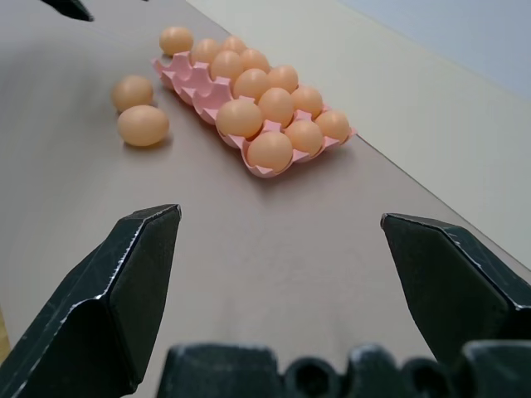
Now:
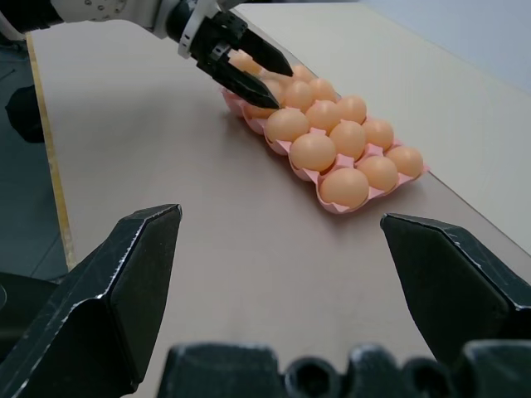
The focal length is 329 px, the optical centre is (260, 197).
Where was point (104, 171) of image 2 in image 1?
[18, 145]
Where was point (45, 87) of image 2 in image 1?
out of view
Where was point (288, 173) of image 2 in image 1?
[216, 140]
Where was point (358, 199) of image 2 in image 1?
[283, 162]
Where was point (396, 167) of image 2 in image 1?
[321, 130]
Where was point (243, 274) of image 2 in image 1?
hidden
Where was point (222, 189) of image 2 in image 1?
[149, 159]
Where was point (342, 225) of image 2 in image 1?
[271, 189]
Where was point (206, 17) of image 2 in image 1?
out of view
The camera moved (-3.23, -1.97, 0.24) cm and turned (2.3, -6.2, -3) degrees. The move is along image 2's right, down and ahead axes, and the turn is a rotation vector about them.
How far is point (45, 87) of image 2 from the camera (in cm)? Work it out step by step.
Same point in image 1: out of view, so can't triangulate
Estimated depth ≈ 40.2 cm
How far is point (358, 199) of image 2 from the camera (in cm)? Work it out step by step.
Same point in image 1: (283, 162)
Lens distortion: small
Corrected for the turn = (283, 162) rotated by (-2.3, 6.2, 3) degrees = (321, 177)
Disparity in x = 321 - 358 = -37 px
Pixels from centre = 321 - 260 = 61 px
Depth = (focal length * move right - pixels from centre * move ahead) / disparity = (329 * (-3.23) - 61 * 0.24) / (-37) = (-1062.67 - 14.64) / (-37) = -1077.31 / (-37) = 29.1 cm
